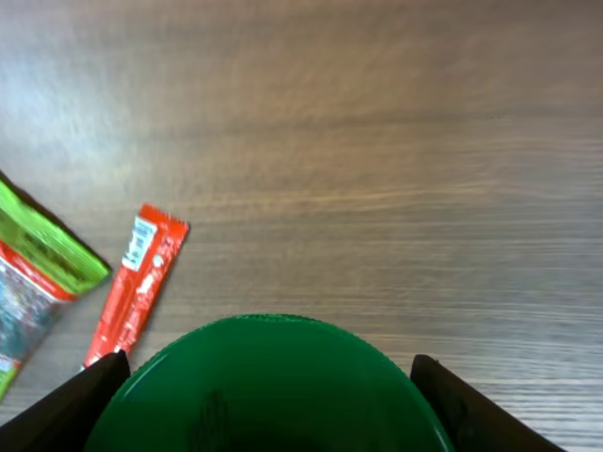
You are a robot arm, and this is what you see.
[request] Is point (101, 372) nearer to the camera than point (523, 329), or the other way round?
(A) point (101, 372) (B) point (523, 329)
[reply] (A) point (101, 372)
[request] How far from the camera would you say point (347, 340) is?
(A) 125 mm (B) 82 mm (C) 191 mm
[reply] (B) 82 mm
[request] distance camera point (312, 121)
(A) 142 mm (B) 250 mm (C) 80 mm (D) 45 mm
[reply] (B) 250 mm
[request] Estimate the camera's range to point (10, 363).
(A) 180 mm (B) 413 mm (C) 273 mm
[reply] (C) 273 mm
[request] Tell me the distance from the camera to point (444, 293).
(A) 182 mm (B) 269 mm
[reply] (B) 269 mm
[request] Not the pixel distance, the real one: how far is point (10, 363) from point (523, 329)?
(A) 691 mm (B) 2692 mm (C) 1364 mm (D) 350 mm
[reply] (D) 350 mm
[request] Where along the depth axis is point (6, 42), counting from the camera?
(A) 400 mm (B) 246 mm
[reply] (B) 246 mm
[request] Kindly provide the distance between point (347, 340) and point (101, 372).
(A) 49 mm (B) 29 mm
[reply] (A) 49 mm
